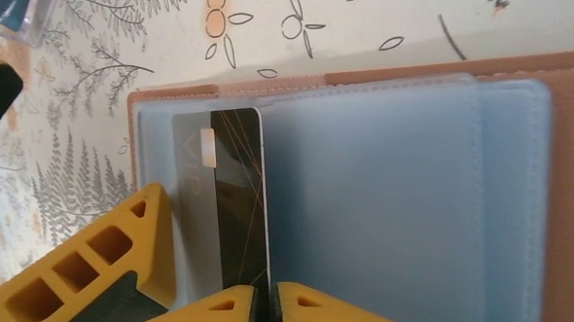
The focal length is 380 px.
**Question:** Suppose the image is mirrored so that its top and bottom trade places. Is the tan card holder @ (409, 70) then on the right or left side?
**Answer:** right

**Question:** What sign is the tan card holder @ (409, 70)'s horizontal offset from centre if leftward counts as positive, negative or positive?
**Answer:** negative

